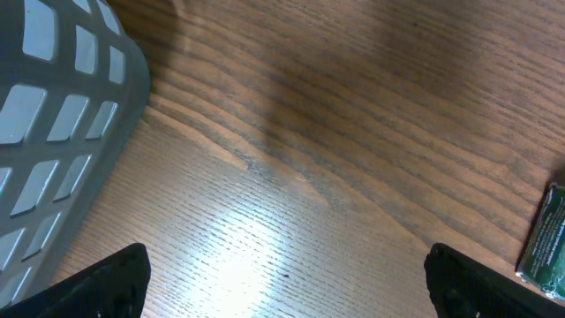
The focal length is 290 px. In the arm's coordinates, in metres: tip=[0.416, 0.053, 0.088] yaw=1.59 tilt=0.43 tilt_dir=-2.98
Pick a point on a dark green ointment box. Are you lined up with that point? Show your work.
Dark green ointment box: at (540, 270)
Where the gripper would land: (293, 205)
Offset right in the picture ≈ 0.150 m
Offset up in the picture ≈ -0.033 m
Picture right, in the arm's axes = (cos(yaw), sin(yaw)) = (cos(1.59), sin(1.59)) = (-0.019, 1.000)
Picture up, in the arm's axes = (-sin(yaw), cos(yaw)) = (-1.000, -0.019)
Move = offset right · picture right + offset up · picture up = 0.150 · (-0.019, 1.000) + (-0.033) · (-1.000, -0.019) = (0.030, 0.151) m
Goal = tip + move = (0.416, 0.053) + (0.030, 0.151) = (0.446, 0.204) m
Length of the move = √(0.030² + 0.151²) = 0.154 m
Lined up (within 0.02 m)? 0.154 ≥ 0.02, so no
